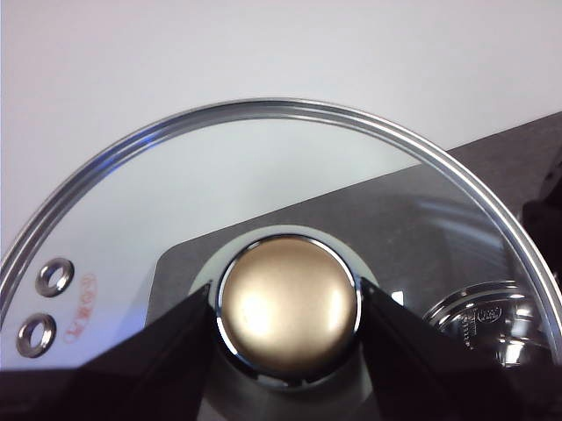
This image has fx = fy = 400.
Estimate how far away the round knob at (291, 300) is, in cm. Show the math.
Physical size ≈ 3.6 cm
Endpoints: (242, 360), (333, 251)
Size in pixels = √((333 - 242)² + (360 - 251)²) = 142 px
Depth = focal length × physical size / size in pixels = 400 × 3.6 / 142 = 10.1 cm
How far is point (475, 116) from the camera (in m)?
0.89
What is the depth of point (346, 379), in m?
0.11
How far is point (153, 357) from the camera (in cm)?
8.4
